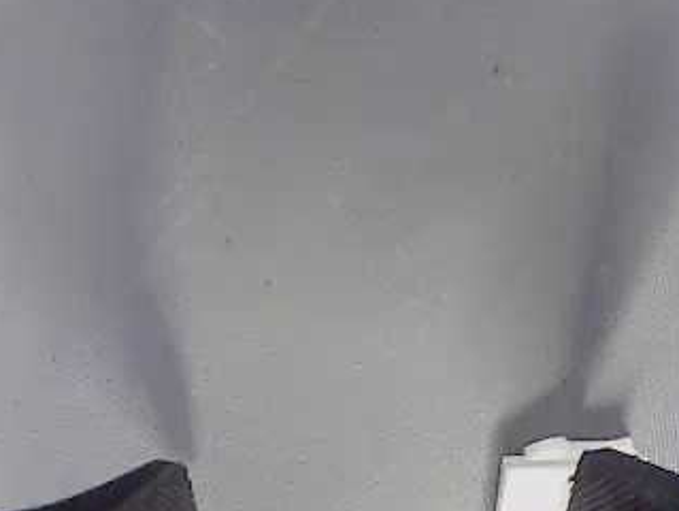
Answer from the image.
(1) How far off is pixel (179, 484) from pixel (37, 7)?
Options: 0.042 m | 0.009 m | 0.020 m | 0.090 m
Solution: 0.090 m
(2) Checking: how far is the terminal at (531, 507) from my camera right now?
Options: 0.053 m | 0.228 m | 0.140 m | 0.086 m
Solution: 0.086 m
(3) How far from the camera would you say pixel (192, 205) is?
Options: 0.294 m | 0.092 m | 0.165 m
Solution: 0.092 m
